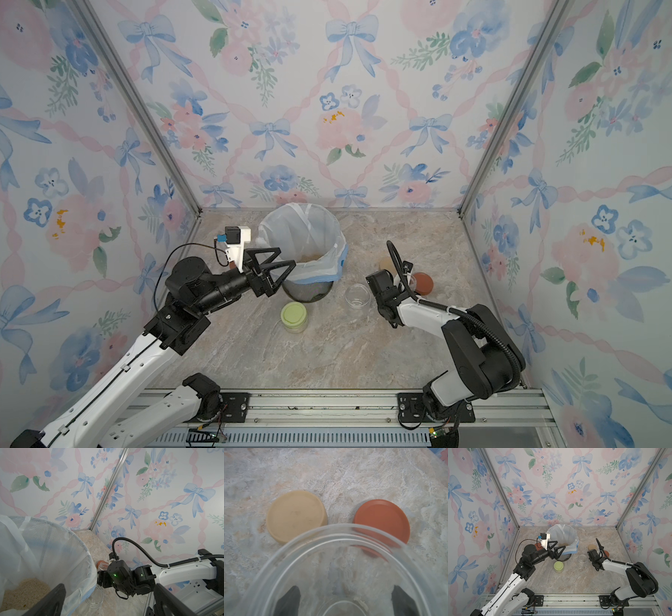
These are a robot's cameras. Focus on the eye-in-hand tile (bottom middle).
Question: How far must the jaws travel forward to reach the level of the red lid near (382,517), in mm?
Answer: 94 millimetres

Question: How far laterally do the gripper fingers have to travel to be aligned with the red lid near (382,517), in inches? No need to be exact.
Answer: 2 inches to the right

